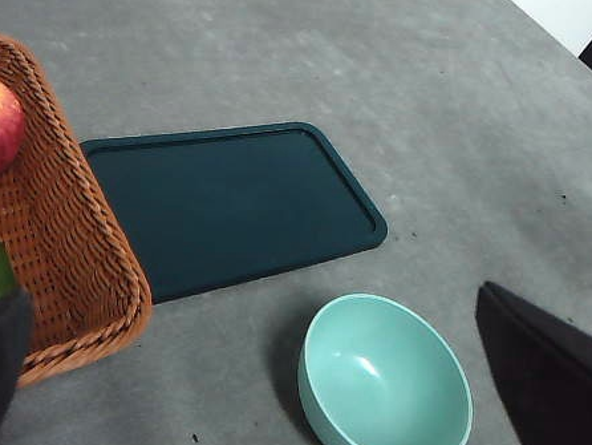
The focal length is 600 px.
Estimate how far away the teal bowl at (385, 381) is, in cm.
42.6
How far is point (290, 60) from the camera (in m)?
0.744
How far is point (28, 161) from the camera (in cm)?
45.6
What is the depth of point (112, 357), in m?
0.401
